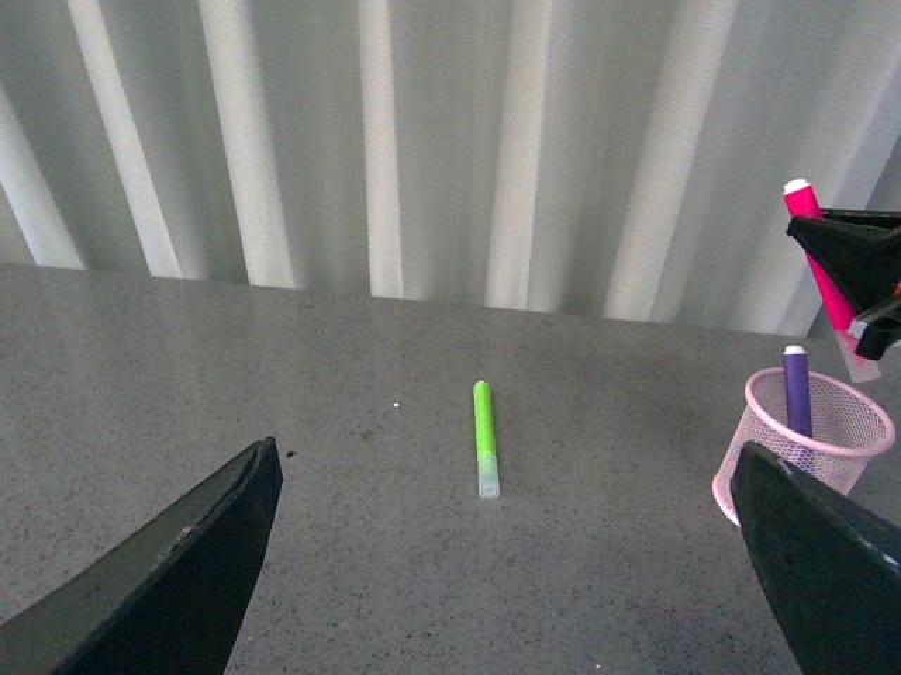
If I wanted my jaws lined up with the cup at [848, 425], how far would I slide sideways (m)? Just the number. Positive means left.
-0.276
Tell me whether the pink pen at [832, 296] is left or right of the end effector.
right
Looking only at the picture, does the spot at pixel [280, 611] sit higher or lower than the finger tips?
lower
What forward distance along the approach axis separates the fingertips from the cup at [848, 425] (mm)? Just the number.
239
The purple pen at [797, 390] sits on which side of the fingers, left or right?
right
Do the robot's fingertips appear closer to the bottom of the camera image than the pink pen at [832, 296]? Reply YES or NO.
YES
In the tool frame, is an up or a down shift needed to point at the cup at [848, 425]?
down
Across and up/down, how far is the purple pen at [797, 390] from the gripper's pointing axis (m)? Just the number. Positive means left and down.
[-0.240, 0.158]
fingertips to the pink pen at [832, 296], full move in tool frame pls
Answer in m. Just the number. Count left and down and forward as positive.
[-0.210, 0.065, 0.213]
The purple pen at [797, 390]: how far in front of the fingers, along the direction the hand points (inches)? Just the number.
9.9
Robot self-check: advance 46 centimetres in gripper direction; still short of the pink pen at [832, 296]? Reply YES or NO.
NO
